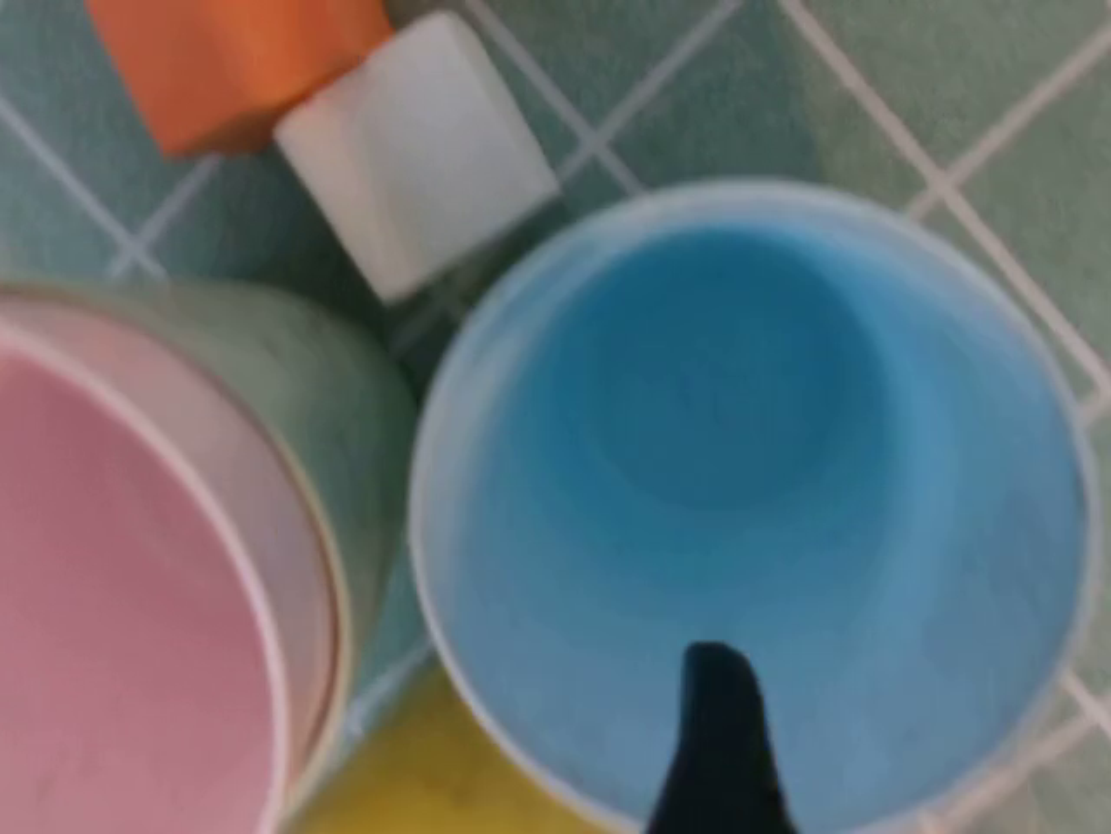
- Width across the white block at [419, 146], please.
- 3.6 centimetres
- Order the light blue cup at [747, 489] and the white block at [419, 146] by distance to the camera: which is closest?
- the white block
